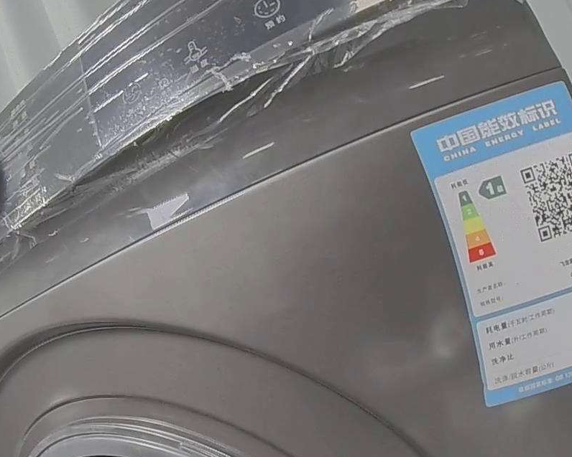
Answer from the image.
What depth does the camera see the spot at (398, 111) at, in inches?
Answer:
Close to 5.8 in.
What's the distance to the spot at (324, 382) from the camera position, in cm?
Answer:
About 15.8 cm.
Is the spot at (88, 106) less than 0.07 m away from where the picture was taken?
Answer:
No
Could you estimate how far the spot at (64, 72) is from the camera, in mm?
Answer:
The depth is 183 mm.
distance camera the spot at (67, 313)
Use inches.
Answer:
Somewhere near 7.2 in.
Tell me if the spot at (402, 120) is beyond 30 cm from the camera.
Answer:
No
